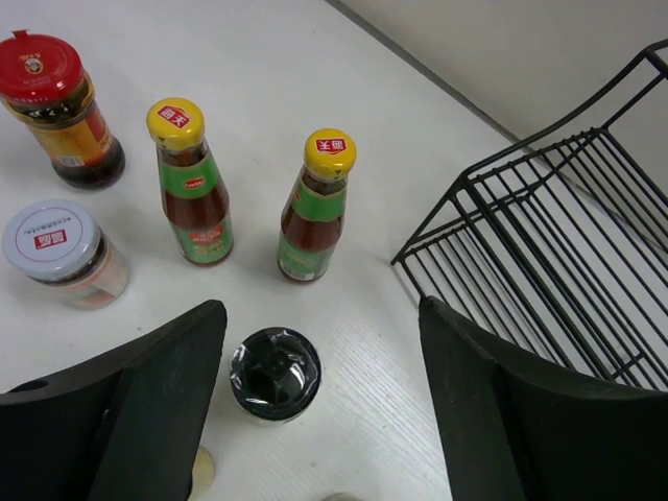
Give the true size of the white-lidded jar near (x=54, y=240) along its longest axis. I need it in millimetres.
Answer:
102 mm
